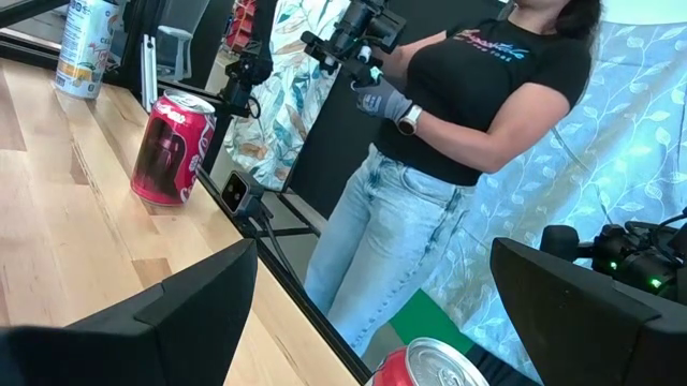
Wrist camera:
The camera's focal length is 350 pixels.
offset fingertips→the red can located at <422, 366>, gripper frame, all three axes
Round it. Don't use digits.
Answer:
three centimetres to the right, ten centimetres down, five centimetres forward
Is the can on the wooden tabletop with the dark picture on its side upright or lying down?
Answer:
It is standing upright.
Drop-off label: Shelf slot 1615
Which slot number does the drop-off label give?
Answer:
The label gives shelf slot 1615.
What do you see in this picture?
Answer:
A wooden tabletop holds drink cans beside a black frame, while a person in a black T-shirt, jeans and gloves handles a black device in front of patterned fabric curtains.
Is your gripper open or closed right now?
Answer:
It is open.
